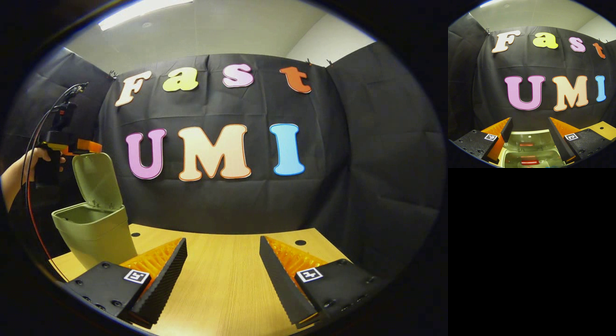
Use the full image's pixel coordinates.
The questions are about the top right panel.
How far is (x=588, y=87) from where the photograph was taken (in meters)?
0.522

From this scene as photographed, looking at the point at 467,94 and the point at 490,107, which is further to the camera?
the point at 490,107

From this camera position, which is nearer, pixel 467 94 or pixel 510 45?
pixel 467 94

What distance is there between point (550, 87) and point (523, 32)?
652mm

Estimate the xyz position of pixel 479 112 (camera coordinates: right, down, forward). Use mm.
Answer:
(-506, 312, 540)

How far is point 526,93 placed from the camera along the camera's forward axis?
0.545 metres

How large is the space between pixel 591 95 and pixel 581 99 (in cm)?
12.7

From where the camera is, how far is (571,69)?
0.543m

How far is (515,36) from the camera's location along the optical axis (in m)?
0.571

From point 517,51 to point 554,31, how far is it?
0.482 m

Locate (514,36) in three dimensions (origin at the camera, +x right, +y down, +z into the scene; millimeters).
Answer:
(-169, -515, 570)

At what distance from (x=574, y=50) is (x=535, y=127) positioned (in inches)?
34.50

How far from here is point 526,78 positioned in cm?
54.2

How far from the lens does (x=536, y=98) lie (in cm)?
53.2

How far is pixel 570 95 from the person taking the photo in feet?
1.721

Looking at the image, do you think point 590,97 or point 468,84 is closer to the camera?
point 468,84

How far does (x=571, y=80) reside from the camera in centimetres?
53.3

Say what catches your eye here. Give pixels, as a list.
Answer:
- red pop can [529, 162]
- lid [528, 136]
